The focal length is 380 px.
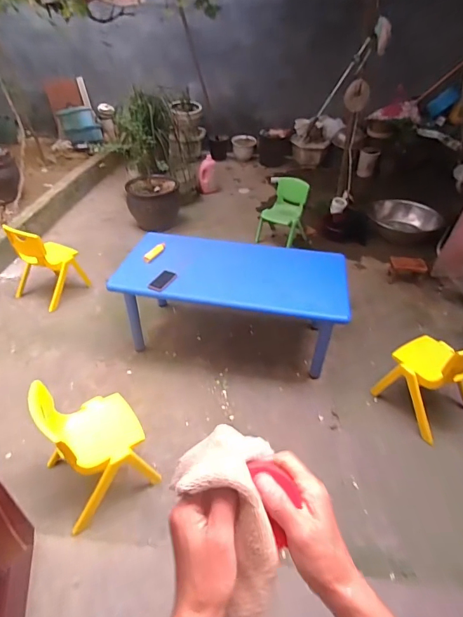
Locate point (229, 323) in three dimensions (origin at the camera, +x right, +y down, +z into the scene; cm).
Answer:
(-1.1, 8.2, 220.8)

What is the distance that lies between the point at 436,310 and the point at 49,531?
89.61 inches

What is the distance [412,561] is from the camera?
4.333ft

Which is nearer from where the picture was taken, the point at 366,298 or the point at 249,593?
the point at 249,593

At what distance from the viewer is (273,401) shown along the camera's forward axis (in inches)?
72.25

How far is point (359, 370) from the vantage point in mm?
1972

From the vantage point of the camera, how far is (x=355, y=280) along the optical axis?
8.543 feet

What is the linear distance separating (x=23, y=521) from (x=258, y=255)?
1.479 m

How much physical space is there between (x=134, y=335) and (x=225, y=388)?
543mm

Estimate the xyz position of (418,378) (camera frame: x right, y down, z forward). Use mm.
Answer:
(808, 301, 1653)

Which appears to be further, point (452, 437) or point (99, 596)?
point (452, 437)

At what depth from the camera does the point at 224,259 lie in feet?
6.540

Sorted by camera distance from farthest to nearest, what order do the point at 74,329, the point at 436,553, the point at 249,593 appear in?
the point at 74,329, the point at 436,553, the point at 249,593

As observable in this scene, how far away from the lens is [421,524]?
1476 mm

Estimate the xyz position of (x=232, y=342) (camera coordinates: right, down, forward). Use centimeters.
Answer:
(0.4, 19.0, 217.8)

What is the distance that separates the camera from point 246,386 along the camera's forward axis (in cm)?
191.2

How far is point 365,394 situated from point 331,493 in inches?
21.79

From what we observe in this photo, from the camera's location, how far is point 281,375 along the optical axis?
1.975 meters

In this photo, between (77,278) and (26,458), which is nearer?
(26,458)

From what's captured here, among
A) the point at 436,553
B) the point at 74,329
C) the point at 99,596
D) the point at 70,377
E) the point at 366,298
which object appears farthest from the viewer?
the point at 366,298

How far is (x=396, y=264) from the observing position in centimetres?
249.3

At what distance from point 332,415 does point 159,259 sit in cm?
112.5

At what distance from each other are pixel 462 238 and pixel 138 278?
1982mm
